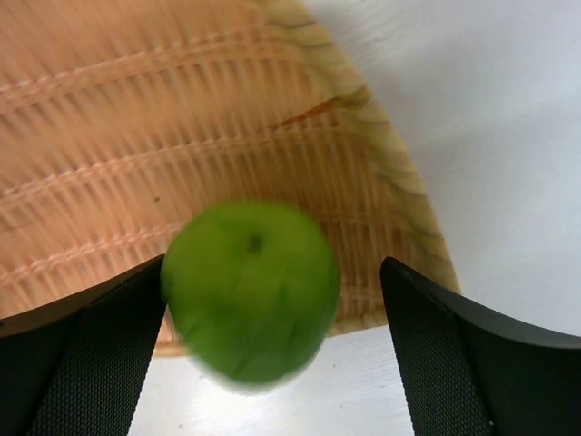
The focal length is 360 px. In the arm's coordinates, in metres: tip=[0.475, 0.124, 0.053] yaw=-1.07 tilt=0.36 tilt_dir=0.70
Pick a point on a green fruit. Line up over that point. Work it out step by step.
Green fruit: pixel (251, 270)
Where the gripper would land: (275, 263)
Offset right in the image ~ -0.005 m
Offset up in the image ~ 0.018 m
Image right, in the arm's axes = (cos(yaw), sin(yaw)) = (cos(-1.07), sin(-1.07)) = (0.480, -0.877)
Image up, in the arm's axes = (-sin(yaw), cos(yaw)) = (0.877, 0.480)
Move = offset right * image right + offset up * image up = -0.005 * (0.480, -0.877) + 0.018 * (0.877, 0.480) = (0.013, 0.013) m
Goal = tip + move = (0.475, 0.124) + (0.013, 0.013) = (0.488, 0.137) m
Length of the move = sqrt(0.013**2 + 0.013**2) = 0.018 m
Lined up before moving (within 0.02 m)? 0.018 < 0.02, so yes
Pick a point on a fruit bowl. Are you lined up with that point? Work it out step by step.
Fruit bowl: pixel (150, 113)
Where the gripper would land: (275, 263)
Offset right in the image ~ -0.052 m
Offset up in the image ~ 0.056 m
Image right, in the arm's axes = (cos(yaw), sin(yaw)) = (cos(-1.07), sin(-1.07)) = (0.480, -0.877)
Image up, in the arm's axes = (-sin(yaw), cos(yaw)) = (0.877, 0.480)
Move = offset right * image right + offset up * image up = -0.052 * (0.480, -0.877) + 0.056 * (0.877, 0.480) = (0.024, 0.072) m
Goal = tip + move = (0.475, 0.124) + (0.024, 0.072) = (0.499, 0.196) m
Length of the move = sqrt(0.024**2 + 0.072**2) = 0.076 m
Lined up (within 0.02 m)? 0.076 >= 0.02, so no
